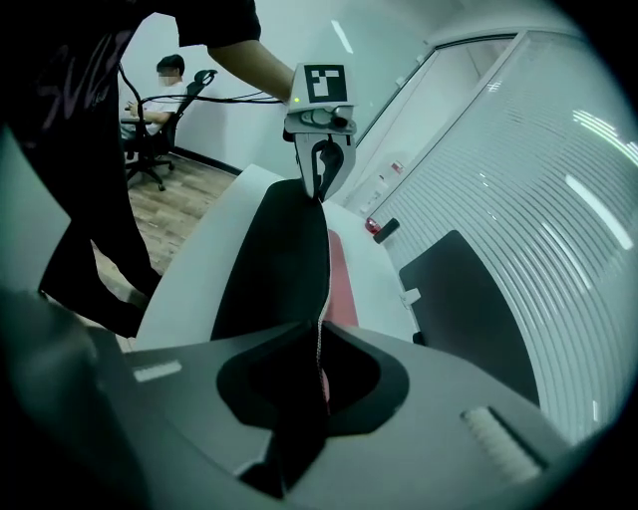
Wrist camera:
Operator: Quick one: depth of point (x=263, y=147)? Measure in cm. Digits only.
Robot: 148.1
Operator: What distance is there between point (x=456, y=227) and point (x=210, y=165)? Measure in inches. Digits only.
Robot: 92.4
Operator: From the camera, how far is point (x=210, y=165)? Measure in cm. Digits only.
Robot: 153.1
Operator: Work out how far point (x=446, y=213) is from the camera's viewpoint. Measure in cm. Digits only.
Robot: 41.6
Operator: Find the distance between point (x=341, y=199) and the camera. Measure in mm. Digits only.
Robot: 2081
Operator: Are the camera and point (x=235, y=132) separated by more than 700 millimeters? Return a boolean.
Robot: true
